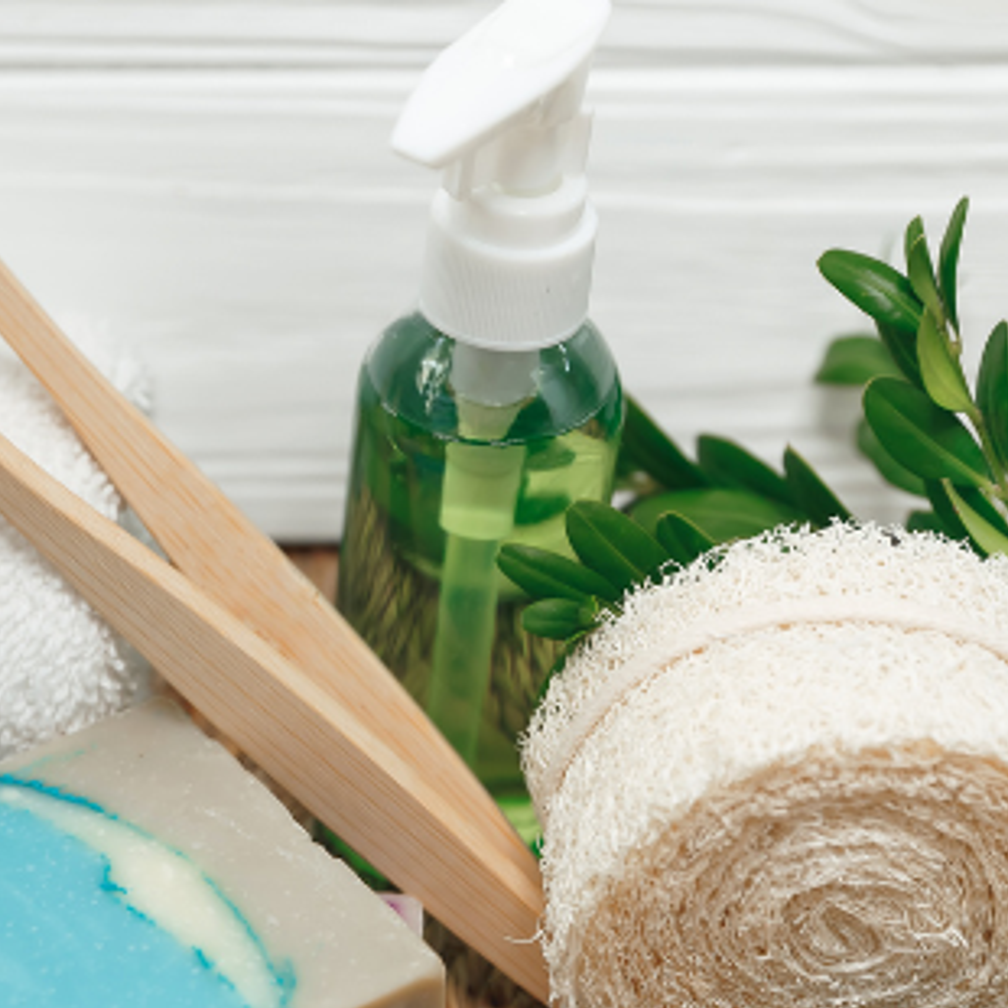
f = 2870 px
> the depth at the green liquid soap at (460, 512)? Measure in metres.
0.479 metres
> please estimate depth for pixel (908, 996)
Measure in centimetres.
44.2 centimetres
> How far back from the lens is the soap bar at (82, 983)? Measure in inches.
16.6 inches
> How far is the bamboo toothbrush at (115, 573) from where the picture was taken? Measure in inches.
18.2 inches
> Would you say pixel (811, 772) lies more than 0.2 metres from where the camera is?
yes
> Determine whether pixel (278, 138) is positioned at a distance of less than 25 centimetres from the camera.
no
